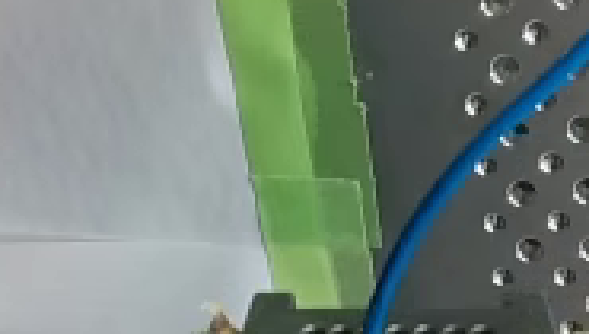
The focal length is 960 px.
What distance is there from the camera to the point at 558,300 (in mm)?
302

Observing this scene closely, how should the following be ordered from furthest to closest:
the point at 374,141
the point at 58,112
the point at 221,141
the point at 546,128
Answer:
the point at 58,112, the point at 221,141, the point at 374,141, the point at 546,128

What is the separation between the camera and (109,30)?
0.325m

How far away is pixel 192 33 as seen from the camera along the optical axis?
1.021 ft

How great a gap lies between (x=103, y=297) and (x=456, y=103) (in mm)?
175

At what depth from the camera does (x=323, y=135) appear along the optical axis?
30.8 cm

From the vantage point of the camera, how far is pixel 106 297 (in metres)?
0.386

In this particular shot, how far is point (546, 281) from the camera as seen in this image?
0.986 ft

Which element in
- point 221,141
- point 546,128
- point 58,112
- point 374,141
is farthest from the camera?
point 58,112

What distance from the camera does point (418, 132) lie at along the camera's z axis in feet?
0.967

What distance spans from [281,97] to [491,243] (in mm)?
82

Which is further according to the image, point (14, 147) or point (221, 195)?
point (14, 147)

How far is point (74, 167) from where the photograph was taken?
0.364 m

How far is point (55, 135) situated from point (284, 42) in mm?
108

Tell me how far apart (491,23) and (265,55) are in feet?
0.238

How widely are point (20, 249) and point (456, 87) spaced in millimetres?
205

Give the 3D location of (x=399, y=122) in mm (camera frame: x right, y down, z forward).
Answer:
(32, -14, 296)

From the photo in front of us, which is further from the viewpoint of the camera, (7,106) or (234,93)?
(7,106)

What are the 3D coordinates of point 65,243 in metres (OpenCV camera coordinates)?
(-0.089, 0.030, 0.385)

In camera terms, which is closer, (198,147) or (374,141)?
(374,141)

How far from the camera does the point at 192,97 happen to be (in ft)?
1.058

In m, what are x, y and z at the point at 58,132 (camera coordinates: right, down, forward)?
(-0.085, -0.012, 0.359)

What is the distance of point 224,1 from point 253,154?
0.051m
